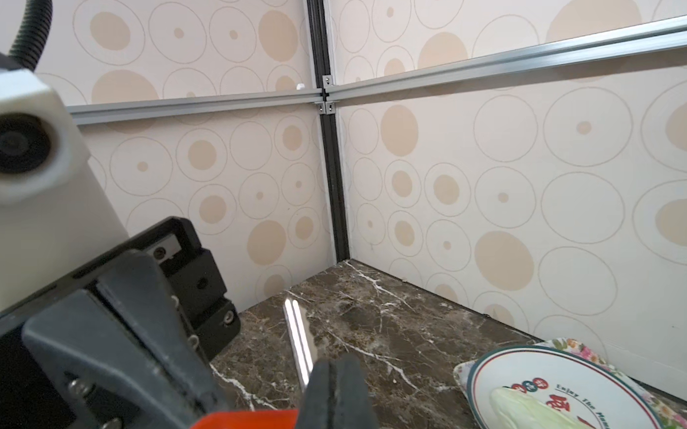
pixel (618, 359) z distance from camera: 52 centimeters.
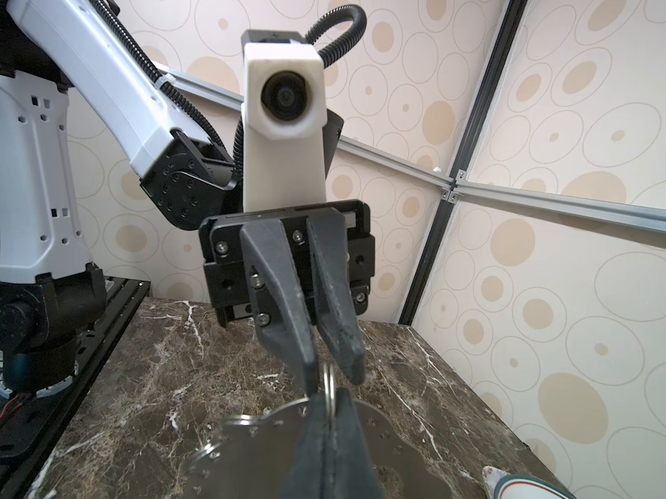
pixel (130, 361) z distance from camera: 43 centimeters.
